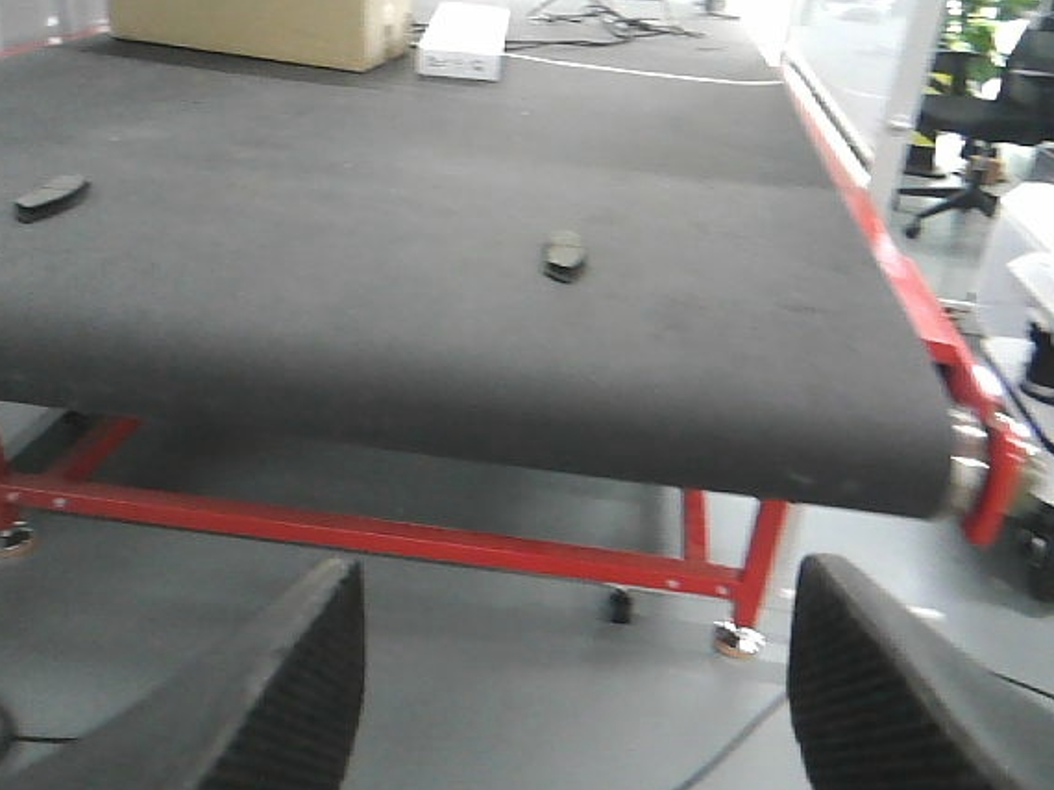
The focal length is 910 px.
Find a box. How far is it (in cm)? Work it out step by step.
Pixel: (348, 26)
Endpoints: (111, 26), (409, 26)
Size in pixels = 409 - 111 = 298 px
Real size ≈ 50.3 cm
Depth = focal length * real size / size in pixels = 910 * 50.3 / 298 = 153.6 cm
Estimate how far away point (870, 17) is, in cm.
140.3
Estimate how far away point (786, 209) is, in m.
1.099
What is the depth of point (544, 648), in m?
1.539
